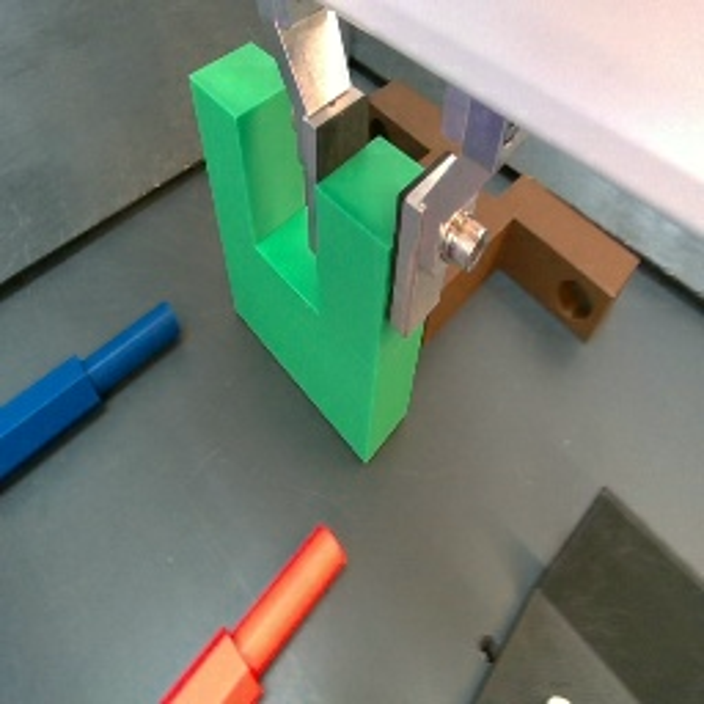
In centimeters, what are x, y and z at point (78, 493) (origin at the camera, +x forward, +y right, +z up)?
(19.0, -11.8, -4.6)

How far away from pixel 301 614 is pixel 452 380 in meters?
0.115

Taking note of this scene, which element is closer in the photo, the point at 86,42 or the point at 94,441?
the point at 94,441

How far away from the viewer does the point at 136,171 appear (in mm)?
270

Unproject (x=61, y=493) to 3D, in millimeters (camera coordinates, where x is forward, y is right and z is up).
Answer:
(190, -126, -46)

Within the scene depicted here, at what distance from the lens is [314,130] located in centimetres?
13.6

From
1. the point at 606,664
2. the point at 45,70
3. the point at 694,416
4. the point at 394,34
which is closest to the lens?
the point at 394,34

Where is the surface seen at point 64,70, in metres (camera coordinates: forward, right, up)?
(0.245, -0.160, 0.123)

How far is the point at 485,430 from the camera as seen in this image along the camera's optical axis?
0.210 metres

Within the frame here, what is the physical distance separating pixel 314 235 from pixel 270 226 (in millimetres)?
49

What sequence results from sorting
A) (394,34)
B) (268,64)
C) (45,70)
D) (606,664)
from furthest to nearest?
(45,70) > (268,64) > (606,664) > (394,34)

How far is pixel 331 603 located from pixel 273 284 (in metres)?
0.109

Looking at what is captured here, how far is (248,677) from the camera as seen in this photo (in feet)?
0.476

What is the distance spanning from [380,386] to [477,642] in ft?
0.277

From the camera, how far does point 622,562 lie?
155 mm

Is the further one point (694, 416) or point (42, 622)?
point (694, 416)

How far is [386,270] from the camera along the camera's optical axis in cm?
13.7

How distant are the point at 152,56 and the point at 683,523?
0.347 meters

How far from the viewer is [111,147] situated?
261mm

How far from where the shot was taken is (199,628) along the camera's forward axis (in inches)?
6.59

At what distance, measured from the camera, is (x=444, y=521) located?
189mm

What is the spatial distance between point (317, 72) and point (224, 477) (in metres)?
0.133

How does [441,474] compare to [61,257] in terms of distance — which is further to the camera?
[61,257]
